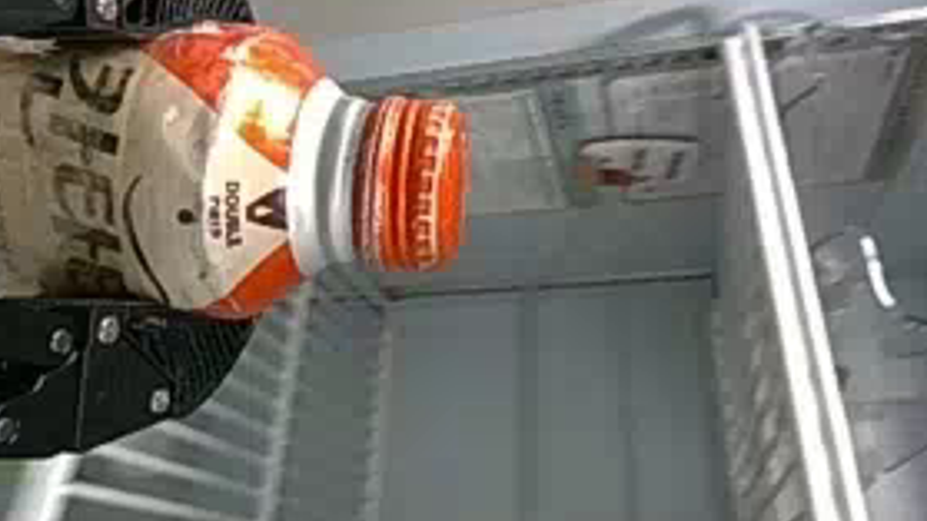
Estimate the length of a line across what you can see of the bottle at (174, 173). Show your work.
True size ≈ 5.5 cm
Opposite edges: (174, 31), (174, 306)
Apparent size = 306 - 31 = 275 px
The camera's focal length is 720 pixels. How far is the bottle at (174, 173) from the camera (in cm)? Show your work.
Depth = focal length × true size / apparent size = 720 × 5.5 / 275 = 14.4 cm
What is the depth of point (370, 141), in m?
0.154
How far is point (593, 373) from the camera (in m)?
0.587
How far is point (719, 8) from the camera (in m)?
0.325
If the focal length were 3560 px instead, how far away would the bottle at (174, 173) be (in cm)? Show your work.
Depth = focal length × true size / apparent size = 3560 × 5.5 / 275 = 71.2 cm
